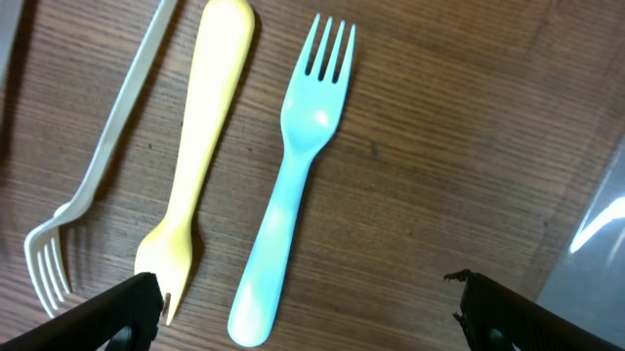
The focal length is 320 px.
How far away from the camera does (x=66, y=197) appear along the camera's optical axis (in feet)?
0.51

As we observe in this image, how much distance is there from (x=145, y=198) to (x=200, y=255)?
0.128 feet

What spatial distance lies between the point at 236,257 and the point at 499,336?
117 mm

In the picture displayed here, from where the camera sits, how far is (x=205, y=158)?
0.15m

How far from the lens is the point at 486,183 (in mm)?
149

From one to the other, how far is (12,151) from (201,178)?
9.3cm

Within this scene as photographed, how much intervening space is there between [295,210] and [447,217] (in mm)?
74

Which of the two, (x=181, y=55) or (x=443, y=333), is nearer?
(x=181, y=55)

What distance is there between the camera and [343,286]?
16.0 cm

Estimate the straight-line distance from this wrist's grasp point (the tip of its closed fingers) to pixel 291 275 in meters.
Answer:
0.07

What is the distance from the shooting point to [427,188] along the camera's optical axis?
5.91 inches

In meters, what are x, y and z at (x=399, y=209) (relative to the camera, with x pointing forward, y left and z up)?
(0.152, -0.041, -0.016)

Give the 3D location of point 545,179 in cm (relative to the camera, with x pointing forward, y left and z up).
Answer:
(14.8, -10.9, -0.2)

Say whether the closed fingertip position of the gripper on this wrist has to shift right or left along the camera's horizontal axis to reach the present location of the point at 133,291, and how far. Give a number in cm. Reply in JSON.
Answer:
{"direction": "left", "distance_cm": 4.6}

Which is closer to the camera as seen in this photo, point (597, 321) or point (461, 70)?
point (461, 70)

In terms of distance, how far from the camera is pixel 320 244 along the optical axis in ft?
0.51

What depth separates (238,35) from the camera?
0.445 ft

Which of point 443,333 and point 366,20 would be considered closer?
point 366,20

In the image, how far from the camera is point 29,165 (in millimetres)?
152

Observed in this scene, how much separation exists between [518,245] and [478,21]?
0.11 m

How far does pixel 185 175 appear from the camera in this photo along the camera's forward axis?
0.489 feet

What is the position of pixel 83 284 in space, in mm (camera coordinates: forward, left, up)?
(163, 120, -56)

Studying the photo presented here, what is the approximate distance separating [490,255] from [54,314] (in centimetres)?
22.7

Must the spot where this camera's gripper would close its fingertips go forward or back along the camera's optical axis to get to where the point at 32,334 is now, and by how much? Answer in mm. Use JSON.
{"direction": "back", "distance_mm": 36}

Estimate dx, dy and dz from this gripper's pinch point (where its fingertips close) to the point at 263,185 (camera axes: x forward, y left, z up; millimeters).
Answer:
(57, 23, 29)
